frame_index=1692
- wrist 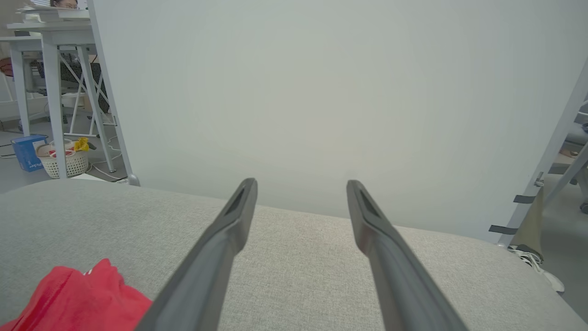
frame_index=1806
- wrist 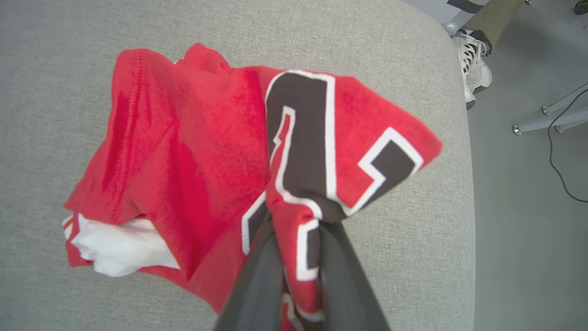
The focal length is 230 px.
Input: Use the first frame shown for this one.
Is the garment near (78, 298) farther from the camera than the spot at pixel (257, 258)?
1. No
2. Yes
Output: 1. No
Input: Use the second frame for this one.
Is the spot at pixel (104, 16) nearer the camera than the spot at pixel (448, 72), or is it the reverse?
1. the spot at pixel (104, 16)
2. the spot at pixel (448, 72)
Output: 1. the spot at pixel (104, 16)
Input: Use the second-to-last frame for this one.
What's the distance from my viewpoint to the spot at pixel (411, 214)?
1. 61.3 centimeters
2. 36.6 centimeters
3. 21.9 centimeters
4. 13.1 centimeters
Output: 1. 61.3 centimeters
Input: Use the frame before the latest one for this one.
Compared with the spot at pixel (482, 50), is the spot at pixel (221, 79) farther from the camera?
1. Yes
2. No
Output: 1. Yes
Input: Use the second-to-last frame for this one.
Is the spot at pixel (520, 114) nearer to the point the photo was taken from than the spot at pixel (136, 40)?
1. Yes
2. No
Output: 1. Yes
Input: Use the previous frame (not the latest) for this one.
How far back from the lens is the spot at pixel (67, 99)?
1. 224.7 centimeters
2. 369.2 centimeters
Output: 1. 224.7 centimeters
